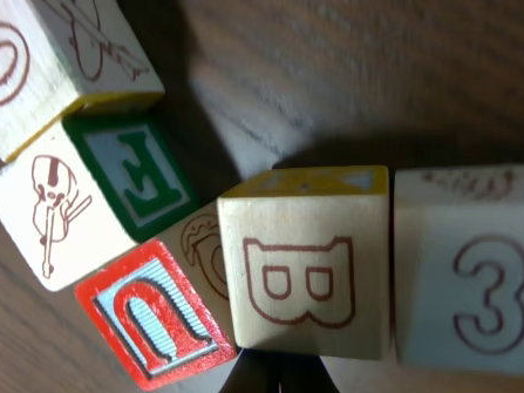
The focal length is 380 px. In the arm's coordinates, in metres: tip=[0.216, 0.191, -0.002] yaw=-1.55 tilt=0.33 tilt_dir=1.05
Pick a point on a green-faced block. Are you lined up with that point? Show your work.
Green-faced block: at (117, 141)
Spot straight below the gripper: (283, 325)
Gap right in the image ≈ -0.036 m
Gap up in the image ≈ 0.050 m
Image right, in the arm's axes = (cos(yaw), sin(yaw)) = (cos(-1.55), sin(-1.55)) = (0.021, -1.000)
Image up, in the arm's axes = (-sin(yaw), cos(yaw)) = (1.000, 0.021)
Move = gap right * image right + gap up * image up = -0.036 * (0.021, -1.000) + 0.050 * (1.000, 0.021) = (0.049, 0.037) m
New position = tip + move = (0.216, 0.191) + (0.049, 0.037) = (0.265, 0.228) m
Distance to move = sqrt(0.049^2 + 0.037^2) = 0.061 m
Lined up (within 0.02 m)? 0.061 >= 0.02, so no
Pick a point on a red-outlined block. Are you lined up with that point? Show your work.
Red-outlined block: at (138, 298)
Spot straight below the gripper: (283, 325)
Gap right in the image ≈ -0.027 m
Gap up in the image ≈ 0.017 m
Image right, in the arm's axes = (cos(yaw), sin(yaw)) = (cos(-1.55), sin(-1.55)) = (0.021, -1.000)
Image up, in the arm's axes = (-sin(yaw), cos(yaw)) = (1.000, 0.021)
Move = gap right * image right + gap up * image up = -0.027 * (0.021, -1.000) + 0.017 * (1.000, 0.021) = (0.016, 0.027) m
New position = tip + move = (0.216, 0.191) + (0.016, 0.027) = (0.232, 0.218) m
Distance to move = sqrt(0.016^2 + 0.027^2) = 0.031 m
Lined up (within 0.02 m)? 0.031 >= 0.02, so no
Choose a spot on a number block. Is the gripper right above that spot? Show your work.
Number block: at (511, 232)
Spot straight below the gripper: (283, 325)
Gap right in the image ≈ 0.042 m
Gap up in the image ≈ 0.040 m
Image right, in the arm's axes = (cos(yaw), sin(yaw)) = (cos(-1.55), sin(-1.55)) = (0.021, -1.000)
Image up, in the arm's axes = (-sin(yaw), cos(yaw)) = (1.000, 0.021)
Move = gap right * image right + gap up * image up = 0.042 * (0.021, -1.000) + 0.040 * (1.000, 0.021) = (0.041, -0.041) m
New position = tip + move = (0.216, 0.191) + (0.041, -0.041) = (0.257, 0.150) m
Distance to move = sqrt(0.041^2 + (-0.041)^2) = 0.058 m
Lined up (within 0.02 m)? 0.058 >= 0.02, so no
